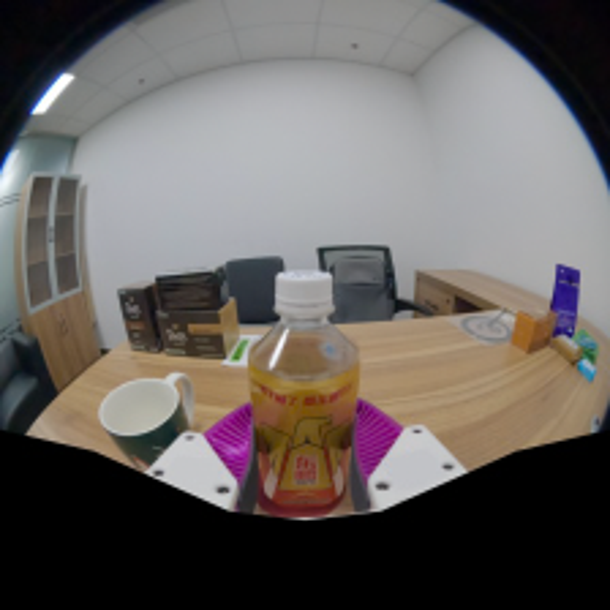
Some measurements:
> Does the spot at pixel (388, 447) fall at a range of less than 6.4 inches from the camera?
Yes
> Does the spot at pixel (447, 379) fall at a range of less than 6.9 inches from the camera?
No
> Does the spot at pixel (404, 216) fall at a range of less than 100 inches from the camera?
Yes
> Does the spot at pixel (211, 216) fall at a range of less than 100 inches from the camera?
Yes
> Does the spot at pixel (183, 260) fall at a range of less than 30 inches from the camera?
No
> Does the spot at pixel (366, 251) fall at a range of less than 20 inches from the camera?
No
